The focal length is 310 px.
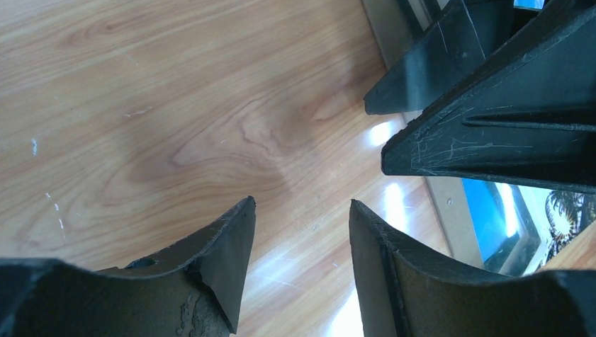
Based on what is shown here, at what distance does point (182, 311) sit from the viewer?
0.06 meters

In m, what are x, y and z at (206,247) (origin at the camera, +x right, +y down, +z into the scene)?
(-0.026, 0.023, 0.088)

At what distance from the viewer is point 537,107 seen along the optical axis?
0.10 metres

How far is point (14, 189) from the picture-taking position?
13.7cm

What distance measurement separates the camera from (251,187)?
179mm

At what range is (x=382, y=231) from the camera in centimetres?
10.2

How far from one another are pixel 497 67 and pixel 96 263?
0.19 meters

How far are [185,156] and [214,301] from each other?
9.8 centimetres

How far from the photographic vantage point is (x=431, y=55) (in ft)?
0.55

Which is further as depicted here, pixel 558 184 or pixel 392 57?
pixel 392 57

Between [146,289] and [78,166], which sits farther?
[78,166]

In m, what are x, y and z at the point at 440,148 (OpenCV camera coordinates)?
(0.055, -0.008, 0.118)

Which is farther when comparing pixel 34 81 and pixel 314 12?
pixel 314 12

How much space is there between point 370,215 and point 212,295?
0.216ft

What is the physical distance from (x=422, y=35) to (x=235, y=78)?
10.4 centimetres

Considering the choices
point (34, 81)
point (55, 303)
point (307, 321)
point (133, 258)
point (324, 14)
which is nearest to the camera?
point (55, 303)

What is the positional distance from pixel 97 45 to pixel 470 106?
0.532 ft

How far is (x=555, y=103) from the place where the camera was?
0.340 ft

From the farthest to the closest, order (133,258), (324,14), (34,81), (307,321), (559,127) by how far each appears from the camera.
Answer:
(307,321), (324,14), (133,258), (34,81), (559,127)

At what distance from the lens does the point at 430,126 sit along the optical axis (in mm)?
114

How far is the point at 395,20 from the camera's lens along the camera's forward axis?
0.649ft

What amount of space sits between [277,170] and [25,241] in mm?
125

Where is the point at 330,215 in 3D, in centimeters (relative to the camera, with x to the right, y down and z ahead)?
(2.2, 3.1, 20.2)
